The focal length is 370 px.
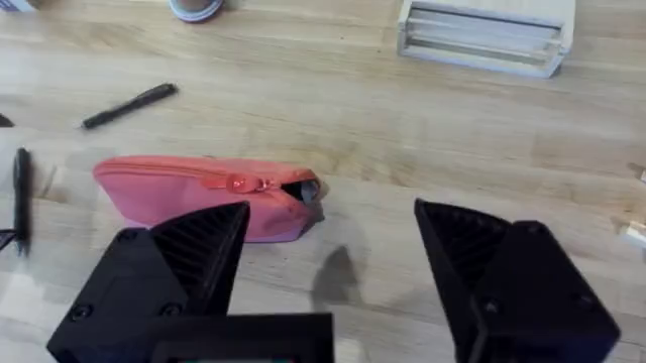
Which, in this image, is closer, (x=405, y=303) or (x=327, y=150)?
(x=405, y=303)

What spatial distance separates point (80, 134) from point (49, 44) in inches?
6.98

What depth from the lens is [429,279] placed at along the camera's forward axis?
0.380 meters

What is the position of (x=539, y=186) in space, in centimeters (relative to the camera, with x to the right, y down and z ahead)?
(22.8, 1.0, 39.7)

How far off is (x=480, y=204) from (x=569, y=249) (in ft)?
0.310

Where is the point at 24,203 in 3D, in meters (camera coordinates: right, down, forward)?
(-0.382, 0.034, 0.465)

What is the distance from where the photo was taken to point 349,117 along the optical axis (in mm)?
452

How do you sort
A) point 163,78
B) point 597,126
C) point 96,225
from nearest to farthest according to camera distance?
point 597,126 < point 96,225 < point 163,78

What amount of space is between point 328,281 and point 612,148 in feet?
1.114

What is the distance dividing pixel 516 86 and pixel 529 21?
0.071 m

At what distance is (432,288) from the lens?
377mm

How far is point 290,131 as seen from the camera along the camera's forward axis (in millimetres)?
456

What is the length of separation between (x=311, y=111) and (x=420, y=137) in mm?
137

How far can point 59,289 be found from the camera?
0.425m

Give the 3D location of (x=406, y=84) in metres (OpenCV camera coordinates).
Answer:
(0.097, -0.115, 0.458)

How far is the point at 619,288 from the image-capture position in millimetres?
356

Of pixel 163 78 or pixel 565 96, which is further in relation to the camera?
pixel 163 78

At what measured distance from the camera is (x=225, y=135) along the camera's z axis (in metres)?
0.466

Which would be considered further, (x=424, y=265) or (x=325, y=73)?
(x=325, y=73)

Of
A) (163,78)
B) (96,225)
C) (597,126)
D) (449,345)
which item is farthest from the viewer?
(163,78)

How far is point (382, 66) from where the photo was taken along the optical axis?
470mm

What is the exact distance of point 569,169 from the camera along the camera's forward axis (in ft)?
1.307

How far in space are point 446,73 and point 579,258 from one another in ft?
0.823
